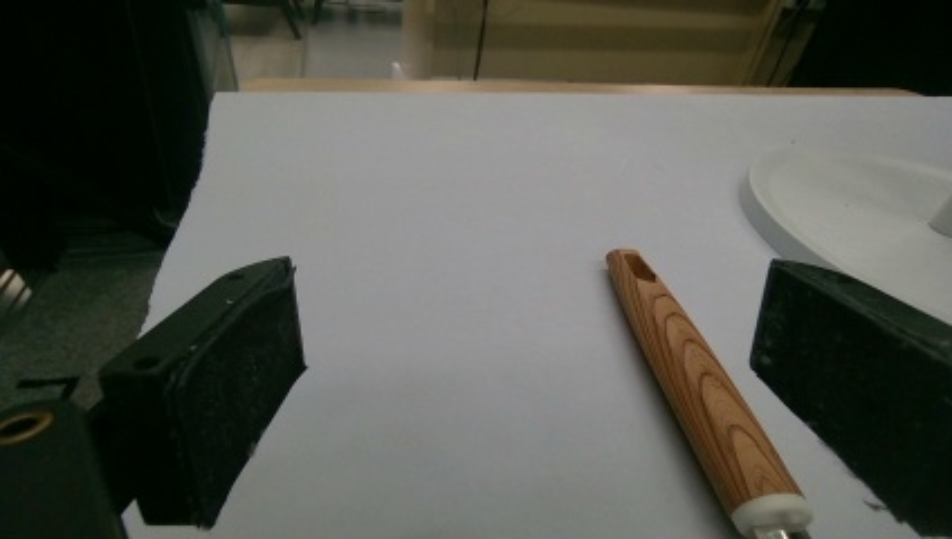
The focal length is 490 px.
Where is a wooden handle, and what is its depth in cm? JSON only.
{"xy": [694, 394], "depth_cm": 15.1}
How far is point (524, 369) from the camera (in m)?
0.18
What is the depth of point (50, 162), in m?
1.05
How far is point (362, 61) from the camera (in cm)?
257.5
